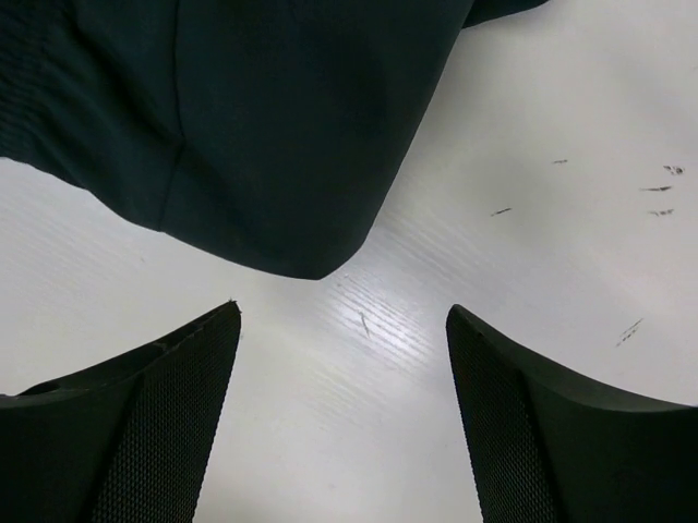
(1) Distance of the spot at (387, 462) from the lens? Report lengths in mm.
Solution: 298 mm or so.
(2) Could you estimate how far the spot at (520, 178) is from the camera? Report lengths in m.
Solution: The spot at (520, 178) sits about 0.213 m away.
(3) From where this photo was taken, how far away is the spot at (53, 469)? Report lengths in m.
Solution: Roughly 0.061 m.
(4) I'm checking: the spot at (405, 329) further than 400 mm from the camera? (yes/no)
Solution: No.
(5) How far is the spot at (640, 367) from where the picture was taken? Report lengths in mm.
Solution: It's 267 mm away.
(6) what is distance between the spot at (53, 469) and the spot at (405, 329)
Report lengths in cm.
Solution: About 20.2 cm, straight-line.
